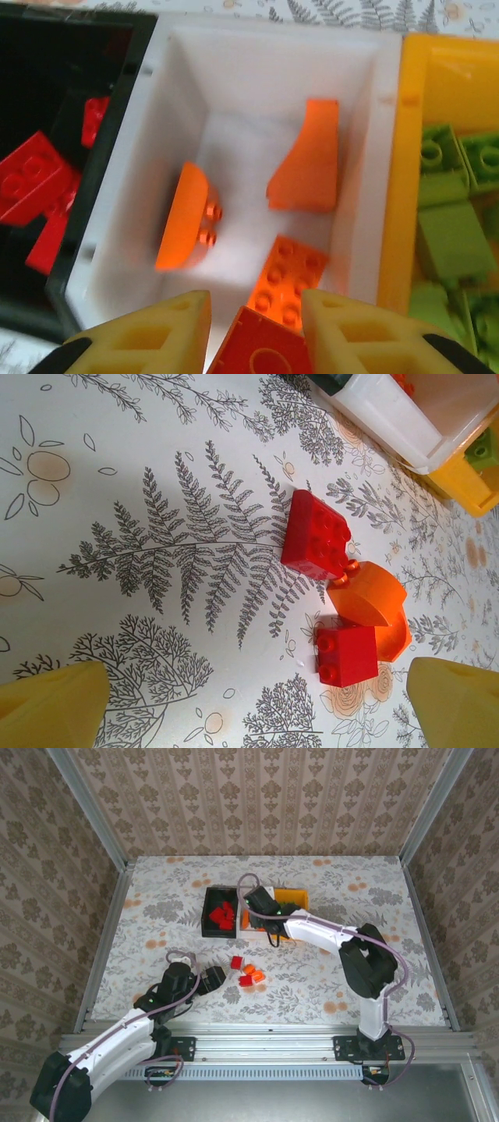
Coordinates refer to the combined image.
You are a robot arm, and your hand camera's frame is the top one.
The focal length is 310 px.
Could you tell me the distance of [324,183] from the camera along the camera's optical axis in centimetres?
16.8

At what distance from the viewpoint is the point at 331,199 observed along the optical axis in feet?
0.546

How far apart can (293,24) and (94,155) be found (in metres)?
0.112

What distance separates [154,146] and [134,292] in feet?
0.252

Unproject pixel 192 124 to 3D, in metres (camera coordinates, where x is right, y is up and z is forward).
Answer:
(-0.038, 0.040, 0.196)

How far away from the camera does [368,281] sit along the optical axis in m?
0.111

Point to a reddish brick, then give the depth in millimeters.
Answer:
[257, 352], 86 millimeters

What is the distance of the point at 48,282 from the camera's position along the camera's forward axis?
0.409 ft

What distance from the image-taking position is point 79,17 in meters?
0.162

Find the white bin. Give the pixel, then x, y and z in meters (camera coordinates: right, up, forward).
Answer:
(257,86), at (0.004, 0.060, 0.182)

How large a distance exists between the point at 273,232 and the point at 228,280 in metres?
0.041

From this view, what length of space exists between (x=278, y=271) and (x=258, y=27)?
0.412 ft

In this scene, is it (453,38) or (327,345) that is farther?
(453,38)

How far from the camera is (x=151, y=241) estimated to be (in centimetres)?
16.7

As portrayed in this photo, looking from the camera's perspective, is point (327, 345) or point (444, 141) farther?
point (444, 141)

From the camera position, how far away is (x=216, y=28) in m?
0.148

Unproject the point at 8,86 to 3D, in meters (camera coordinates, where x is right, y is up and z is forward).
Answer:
(-0.160, 0.066, 0.198)

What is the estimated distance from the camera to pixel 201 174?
0.176 m
